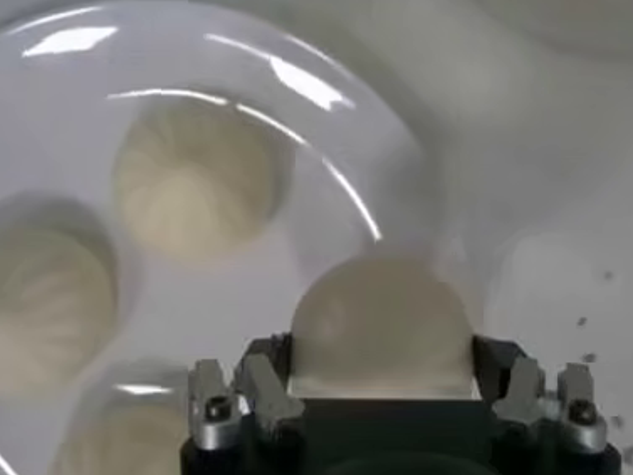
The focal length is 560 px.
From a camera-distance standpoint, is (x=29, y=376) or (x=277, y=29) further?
(x=277, y=29)

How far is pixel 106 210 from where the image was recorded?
0.301 m

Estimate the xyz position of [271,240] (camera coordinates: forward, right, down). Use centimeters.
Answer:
(30.6, -2.4, 0.2)

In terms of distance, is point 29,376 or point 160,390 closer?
point 29,376

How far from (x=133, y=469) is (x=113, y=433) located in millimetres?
22

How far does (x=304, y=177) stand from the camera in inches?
11.99

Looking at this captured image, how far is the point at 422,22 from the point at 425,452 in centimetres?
26.2

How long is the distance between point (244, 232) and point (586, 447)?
19.9 centimetres

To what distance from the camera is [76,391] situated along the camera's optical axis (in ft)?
0.973

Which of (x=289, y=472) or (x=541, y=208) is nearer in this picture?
(x=289, y=472)

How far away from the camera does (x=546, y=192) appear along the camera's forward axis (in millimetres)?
326

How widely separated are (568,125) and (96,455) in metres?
0.310

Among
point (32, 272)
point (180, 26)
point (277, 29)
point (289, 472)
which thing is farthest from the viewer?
point (277, 29)

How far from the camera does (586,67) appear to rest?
332 mm

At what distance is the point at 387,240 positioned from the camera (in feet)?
0.993

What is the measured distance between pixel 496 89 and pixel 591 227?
4.01 inches

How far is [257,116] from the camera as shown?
301mm

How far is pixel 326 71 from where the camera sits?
0.293 metres

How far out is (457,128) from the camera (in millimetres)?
324

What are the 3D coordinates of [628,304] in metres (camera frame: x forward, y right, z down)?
(0.326, 0.190, 0.041)

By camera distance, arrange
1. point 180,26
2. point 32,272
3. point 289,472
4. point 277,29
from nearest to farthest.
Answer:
point 289,472 < point 32,272 < point 180,26 < point 277,29

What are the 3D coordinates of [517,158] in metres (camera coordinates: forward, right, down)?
(0.326, 0.121, -0.048)

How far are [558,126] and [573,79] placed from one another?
0.032 meters
